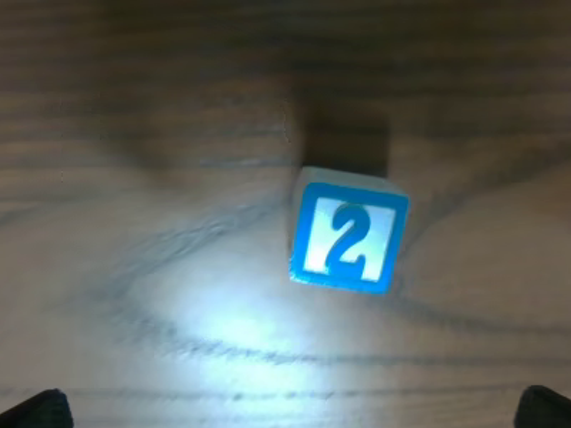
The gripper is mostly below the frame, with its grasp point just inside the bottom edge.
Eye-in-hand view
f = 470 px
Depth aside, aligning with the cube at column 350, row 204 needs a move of 2 cm to the right and 3 cm up.
